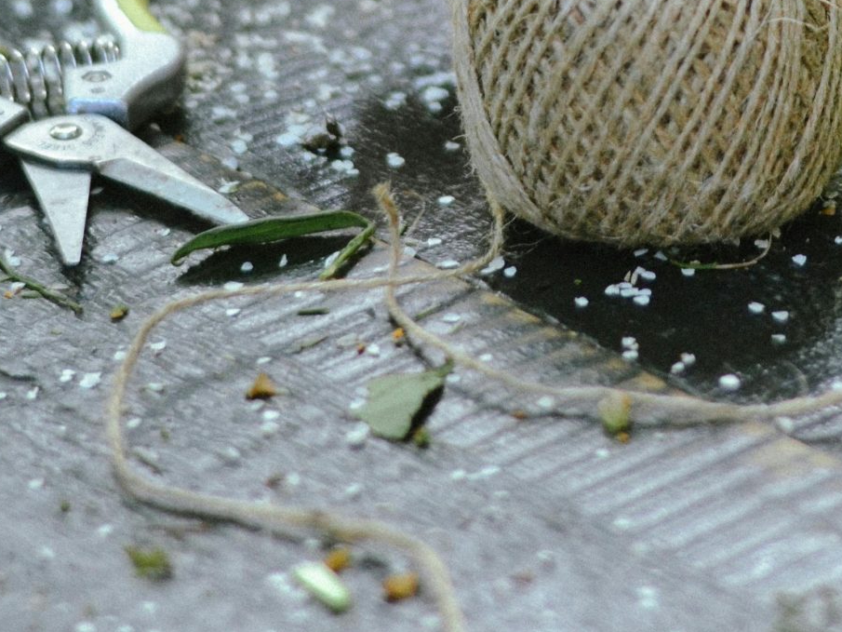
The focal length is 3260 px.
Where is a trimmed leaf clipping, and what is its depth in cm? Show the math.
Pixel: (273, 231)
Opposite edges: (175, 249), (370, 221)
Span in pixels = √((370 - 175)² + (249 - 221)²) = 197 px
True span ≈ 4.5 cm
Depth = focal length · true span / span in pixels = 3260 · 4.5 / 197 = 74.5 cm
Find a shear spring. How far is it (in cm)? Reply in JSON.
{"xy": [16, 73], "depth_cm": 80.2}
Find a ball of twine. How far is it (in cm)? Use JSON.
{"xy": [654, 60], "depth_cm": 70.9}
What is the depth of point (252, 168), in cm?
78.7
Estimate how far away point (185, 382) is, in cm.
69.9
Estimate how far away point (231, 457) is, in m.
0.68
